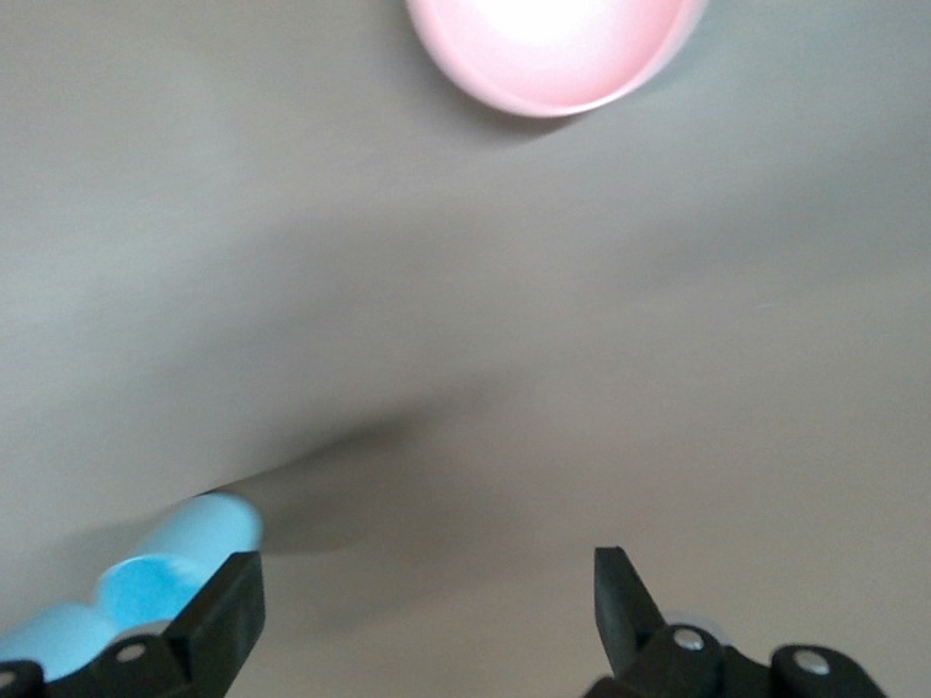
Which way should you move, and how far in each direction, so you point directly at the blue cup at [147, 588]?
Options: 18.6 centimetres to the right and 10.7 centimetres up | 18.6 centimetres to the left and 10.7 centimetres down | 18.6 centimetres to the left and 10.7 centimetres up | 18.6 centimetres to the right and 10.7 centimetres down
18.6 centimetres to the left and 10.7 centimetres down
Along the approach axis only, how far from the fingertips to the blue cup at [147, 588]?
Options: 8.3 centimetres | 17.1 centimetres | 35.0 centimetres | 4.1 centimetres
17.1 centimetres
